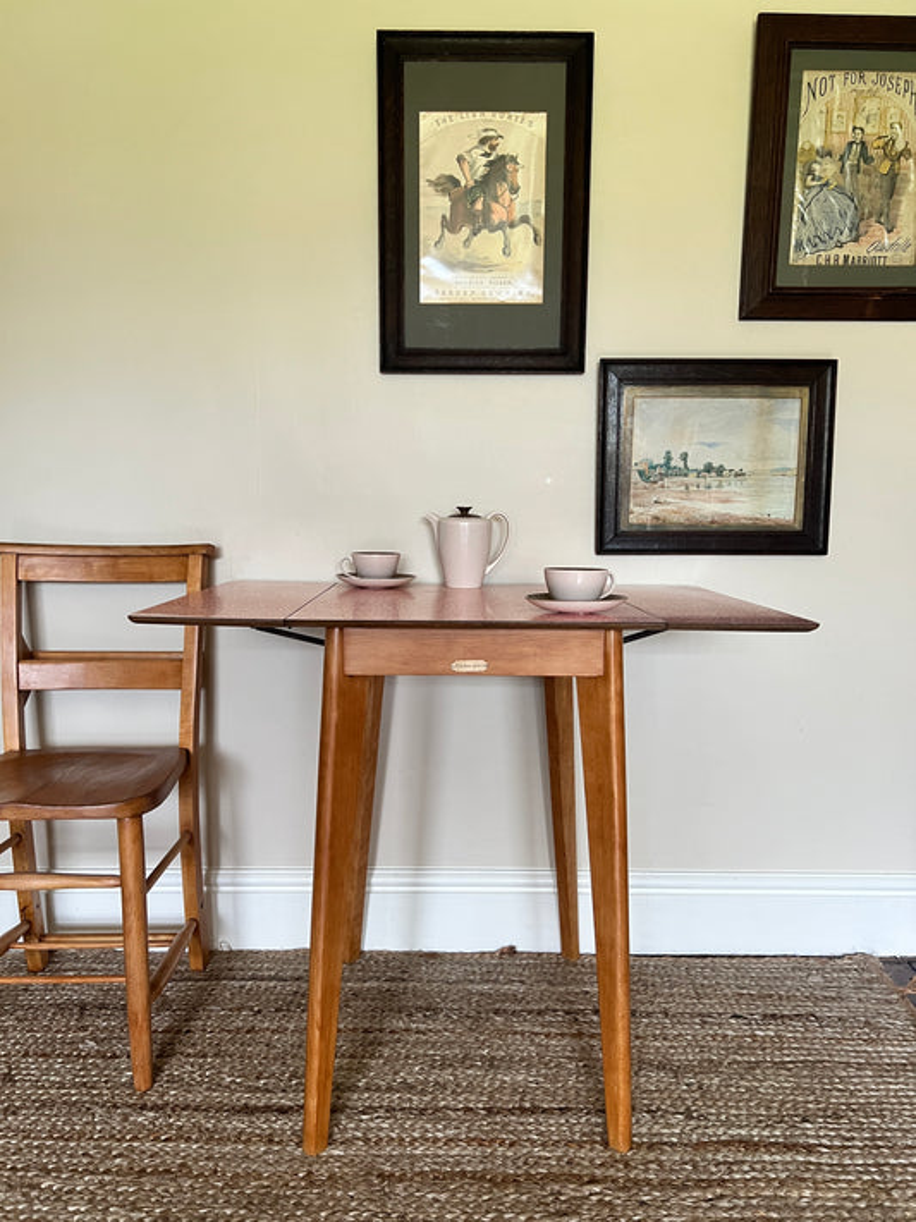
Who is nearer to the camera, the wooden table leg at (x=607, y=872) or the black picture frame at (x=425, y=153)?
wooden table leg

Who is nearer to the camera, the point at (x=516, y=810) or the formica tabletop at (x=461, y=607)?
formica tabletop at (x=461, y=607)

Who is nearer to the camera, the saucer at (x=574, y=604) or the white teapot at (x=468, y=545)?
saucer

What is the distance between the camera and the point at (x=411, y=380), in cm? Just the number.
153.3

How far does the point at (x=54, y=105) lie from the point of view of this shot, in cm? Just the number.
147.2

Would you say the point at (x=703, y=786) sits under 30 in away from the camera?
no

